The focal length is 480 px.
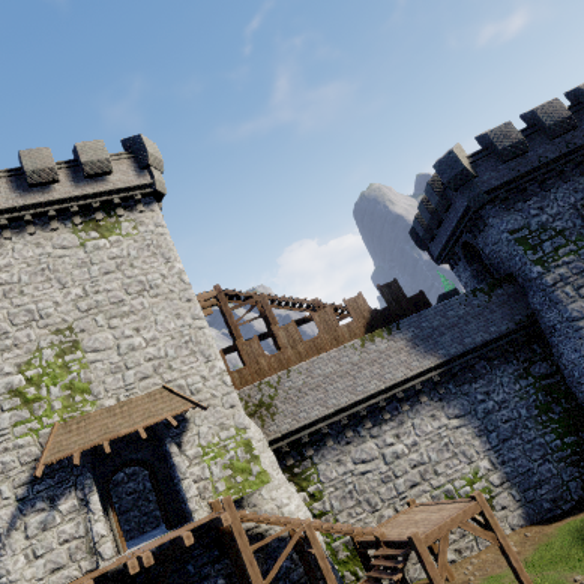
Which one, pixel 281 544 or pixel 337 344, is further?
pixel 337 344

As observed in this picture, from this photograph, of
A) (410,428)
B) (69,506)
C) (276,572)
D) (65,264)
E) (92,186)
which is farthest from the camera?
(410,428)

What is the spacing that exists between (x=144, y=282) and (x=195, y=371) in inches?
178

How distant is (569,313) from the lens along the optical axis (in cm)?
2420

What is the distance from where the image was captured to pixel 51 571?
50.1 ft

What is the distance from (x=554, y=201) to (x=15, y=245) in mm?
25558

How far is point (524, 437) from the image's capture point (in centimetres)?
2430

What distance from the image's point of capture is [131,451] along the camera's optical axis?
18.4m

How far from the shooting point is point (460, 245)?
1224 inches

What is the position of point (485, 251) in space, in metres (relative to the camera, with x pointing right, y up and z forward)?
(10.54, 2.36, 28.34)

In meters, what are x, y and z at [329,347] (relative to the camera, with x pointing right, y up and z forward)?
(1.69, -2.68, 24.47)

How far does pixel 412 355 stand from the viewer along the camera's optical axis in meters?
24.4

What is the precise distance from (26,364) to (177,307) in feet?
21.2

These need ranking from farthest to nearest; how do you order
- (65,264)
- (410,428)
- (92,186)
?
(410,428) → (92,186) → (65,264)

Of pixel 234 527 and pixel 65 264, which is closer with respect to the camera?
pixel 234 527

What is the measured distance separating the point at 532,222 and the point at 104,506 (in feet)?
75.9

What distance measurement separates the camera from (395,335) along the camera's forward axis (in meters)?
24.6

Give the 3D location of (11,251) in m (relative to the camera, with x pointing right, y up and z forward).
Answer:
(-11.95, 1.71, 18.93)

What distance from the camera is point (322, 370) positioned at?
23436 mm

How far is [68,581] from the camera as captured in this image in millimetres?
15359

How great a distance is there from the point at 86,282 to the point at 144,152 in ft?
23.9

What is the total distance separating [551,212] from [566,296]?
4.24 meters

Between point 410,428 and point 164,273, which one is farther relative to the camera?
point 410,428
